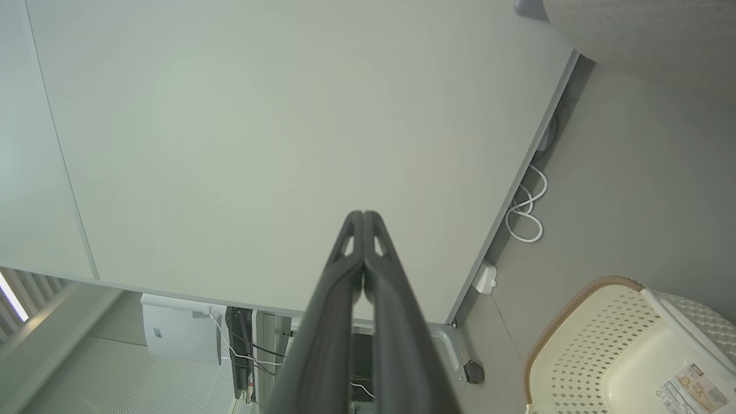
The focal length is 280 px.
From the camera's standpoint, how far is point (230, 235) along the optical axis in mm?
798

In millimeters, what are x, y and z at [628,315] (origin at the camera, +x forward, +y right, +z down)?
(404, 397, 166)

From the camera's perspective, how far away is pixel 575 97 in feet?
2.147

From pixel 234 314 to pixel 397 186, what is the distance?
872mm

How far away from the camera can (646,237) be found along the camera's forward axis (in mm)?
459

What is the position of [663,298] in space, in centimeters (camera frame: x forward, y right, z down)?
(29.4, 33.2, 10.4)

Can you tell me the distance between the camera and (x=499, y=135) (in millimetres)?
673

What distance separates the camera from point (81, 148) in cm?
66.5

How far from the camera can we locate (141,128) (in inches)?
25.38

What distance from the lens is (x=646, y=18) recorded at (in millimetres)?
190

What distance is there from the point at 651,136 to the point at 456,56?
1.262 ft

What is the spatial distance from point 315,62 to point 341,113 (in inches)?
4.60

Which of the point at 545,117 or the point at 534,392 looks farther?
the point at 545,117

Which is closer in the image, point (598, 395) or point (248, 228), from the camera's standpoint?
point (598, 395)

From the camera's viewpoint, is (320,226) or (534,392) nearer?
(534,392)

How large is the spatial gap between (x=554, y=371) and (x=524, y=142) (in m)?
0.494

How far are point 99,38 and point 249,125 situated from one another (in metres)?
0.337

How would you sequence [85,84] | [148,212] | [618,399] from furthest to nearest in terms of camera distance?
[148,212], [85,84], [618,399]

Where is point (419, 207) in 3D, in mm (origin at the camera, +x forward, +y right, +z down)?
(766, 147, 8)

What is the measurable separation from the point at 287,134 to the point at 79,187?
59.1cm

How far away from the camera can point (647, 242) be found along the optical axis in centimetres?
45.5

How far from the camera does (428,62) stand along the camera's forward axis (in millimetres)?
594

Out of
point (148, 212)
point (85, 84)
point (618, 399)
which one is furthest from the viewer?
point (148, 212)
